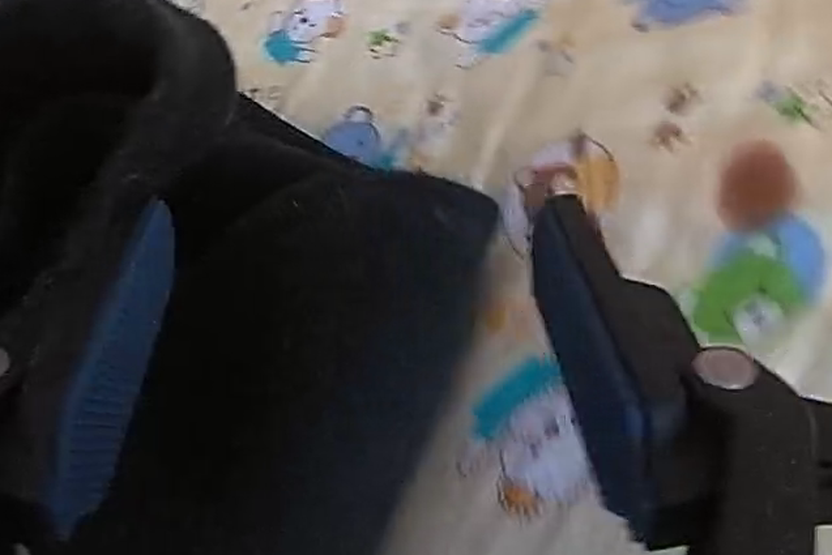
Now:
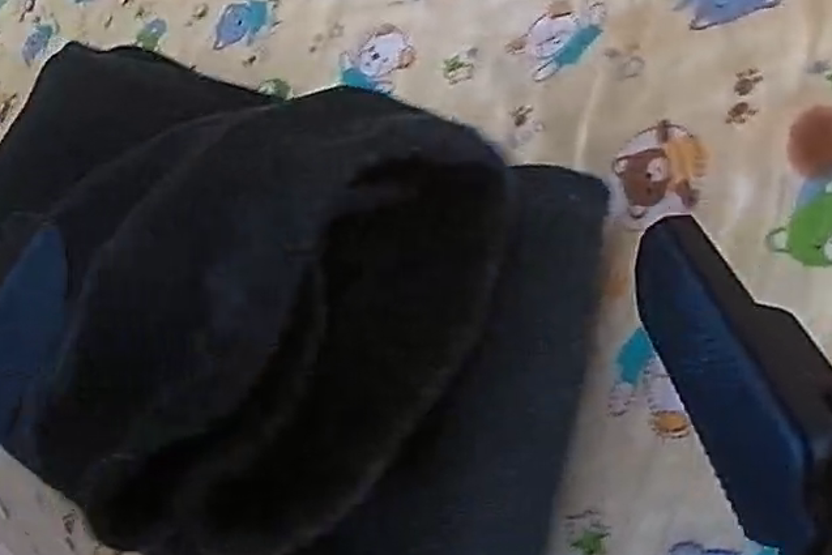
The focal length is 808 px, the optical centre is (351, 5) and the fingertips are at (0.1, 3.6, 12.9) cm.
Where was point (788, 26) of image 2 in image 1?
[743, 38]
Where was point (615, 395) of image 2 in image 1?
[465, 450]
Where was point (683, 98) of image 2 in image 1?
[609, 108]
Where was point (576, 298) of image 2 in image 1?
[439, 328]
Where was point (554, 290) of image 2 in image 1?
[413, 316]
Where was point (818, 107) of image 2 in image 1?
[759, 142]
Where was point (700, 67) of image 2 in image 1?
[635, 74]
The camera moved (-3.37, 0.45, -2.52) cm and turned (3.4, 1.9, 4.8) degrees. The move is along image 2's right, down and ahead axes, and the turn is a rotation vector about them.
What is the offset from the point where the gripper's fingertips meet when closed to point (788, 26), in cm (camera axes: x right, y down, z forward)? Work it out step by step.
In image 1: (743, 38)
Lens distortion: too large to triangulate
Estimated depth ≈ 19.3 cm
Right of the camera ≈ 11.7 cm
Down from the camera ≈ 0.6 cm
From the fingertips = (right, down, depth) - fingertips = (11.7, 0.6, 19.3) - (0.1, 3.6, 12.9) = (11.6, -3.0, 6.4) cm
Would closing now pinch that exact spot? no
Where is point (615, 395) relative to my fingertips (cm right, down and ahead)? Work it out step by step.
In image 1: (465, 450)
Lens distortion: too large to triangulate
Estimated depth ≈ 15.8 cm
Right of the camera ≈ 5.9 cm
Down from the camera ≈ 8.7 cm
From the fingertips = (right, down, depth) - fingertips = (5.9, 8.7, 15.8) - (0.1, 3.6, 12.9) = (5.8, 5.1, 2.9) cm
Would closing now pinch that exact spot? no
